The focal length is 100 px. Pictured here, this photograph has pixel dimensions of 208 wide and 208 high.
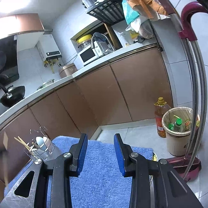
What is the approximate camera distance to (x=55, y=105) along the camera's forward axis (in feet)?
2.592

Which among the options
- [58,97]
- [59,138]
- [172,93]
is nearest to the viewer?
[59,138]

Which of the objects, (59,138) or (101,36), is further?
(101,36)

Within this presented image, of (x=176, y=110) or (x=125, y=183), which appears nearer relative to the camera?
(x=125, y=183)

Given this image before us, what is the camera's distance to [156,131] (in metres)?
0.828

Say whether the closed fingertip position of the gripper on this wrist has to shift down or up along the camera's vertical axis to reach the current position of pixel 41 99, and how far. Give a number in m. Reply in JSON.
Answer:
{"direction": "up", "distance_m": 0.094}

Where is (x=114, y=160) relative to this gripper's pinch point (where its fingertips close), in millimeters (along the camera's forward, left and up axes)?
(122, -33, -115)

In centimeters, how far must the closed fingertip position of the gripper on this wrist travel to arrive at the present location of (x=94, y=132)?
106.7

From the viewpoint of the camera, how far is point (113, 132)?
3.742 ft

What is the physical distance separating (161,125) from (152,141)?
18.0 cm

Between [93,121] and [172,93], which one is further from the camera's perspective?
[93,121]

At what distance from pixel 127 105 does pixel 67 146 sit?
695mm

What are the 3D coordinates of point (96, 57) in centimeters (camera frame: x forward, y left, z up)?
(133.1, 10.4, 69.4)

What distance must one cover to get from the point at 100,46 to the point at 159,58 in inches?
34.66

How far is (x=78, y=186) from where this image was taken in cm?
19.8

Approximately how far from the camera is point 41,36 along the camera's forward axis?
109.9 cm

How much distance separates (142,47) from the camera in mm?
637

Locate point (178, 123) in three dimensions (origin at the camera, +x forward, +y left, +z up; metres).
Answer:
(0.388, -0.378, -0.089)

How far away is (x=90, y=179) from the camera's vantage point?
8.27 inches

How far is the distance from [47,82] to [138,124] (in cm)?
118.1

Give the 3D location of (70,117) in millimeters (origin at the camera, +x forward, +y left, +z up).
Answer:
(901, 323, -124)

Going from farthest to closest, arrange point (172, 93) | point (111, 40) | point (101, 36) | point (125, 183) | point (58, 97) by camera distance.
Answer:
point (111, 40)
point (101, 36)
point (58, 97)
point (172, 93)
point (125, 183)

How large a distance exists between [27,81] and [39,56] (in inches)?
19.65

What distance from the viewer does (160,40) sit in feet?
1.410

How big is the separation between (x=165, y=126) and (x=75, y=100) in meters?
0.854

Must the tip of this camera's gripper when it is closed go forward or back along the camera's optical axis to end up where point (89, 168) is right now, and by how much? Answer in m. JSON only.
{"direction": "forward", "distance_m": 0.126}

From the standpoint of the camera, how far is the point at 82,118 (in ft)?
3.407
